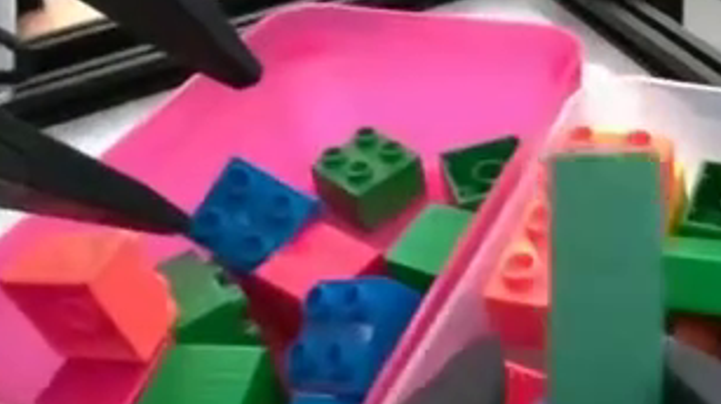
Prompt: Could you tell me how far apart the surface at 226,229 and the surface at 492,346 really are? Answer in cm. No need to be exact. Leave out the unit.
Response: 17

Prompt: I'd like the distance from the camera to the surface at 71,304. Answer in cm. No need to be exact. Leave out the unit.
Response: 22

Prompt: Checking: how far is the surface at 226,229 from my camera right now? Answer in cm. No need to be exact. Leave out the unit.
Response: 26

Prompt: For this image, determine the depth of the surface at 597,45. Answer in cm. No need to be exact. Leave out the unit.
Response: 37

